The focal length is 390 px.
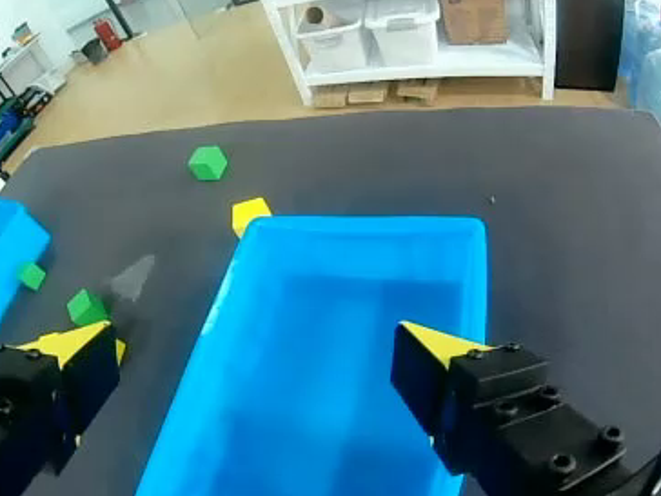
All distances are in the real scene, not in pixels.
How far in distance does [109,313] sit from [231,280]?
206 millimetres

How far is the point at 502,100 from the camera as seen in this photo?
1377mm

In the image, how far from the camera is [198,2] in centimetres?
293.8

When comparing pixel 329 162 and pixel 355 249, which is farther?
pixel 329 162

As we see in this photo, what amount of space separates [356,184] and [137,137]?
0.418 metres

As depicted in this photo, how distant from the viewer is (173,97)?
2182 mm

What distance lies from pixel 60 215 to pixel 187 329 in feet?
1.209

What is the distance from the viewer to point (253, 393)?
10.75 inches

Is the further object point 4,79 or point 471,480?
point 4,79

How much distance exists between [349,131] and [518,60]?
1.267 meters

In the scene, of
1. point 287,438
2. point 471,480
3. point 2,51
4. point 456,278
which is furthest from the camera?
point 2,51

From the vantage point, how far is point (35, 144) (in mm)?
2608

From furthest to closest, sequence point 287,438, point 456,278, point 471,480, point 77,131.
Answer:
1. point 77,131
2. point 456,278
3. point 287,438
4. point 471,480

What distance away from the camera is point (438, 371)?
89 mm

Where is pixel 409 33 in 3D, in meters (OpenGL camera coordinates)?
(0.329, 0.795, -1.279)

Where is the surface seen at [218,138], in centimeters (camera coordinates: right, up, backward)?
(-15.0, 14.7, -48.9)

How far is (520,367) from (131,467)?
0.322 meters

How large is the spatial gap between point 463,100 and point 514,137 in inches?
48.77

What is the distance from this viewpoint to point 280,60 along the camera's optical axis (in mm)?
2045

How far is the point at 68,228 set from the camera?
1.567ft

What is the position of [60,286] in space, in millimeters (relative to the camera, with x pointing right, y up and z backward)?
(-344, -62, -409)

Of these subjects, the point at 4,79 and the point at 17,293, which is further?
the point at 4,79

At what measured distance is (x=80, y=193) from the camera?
522 millimetres
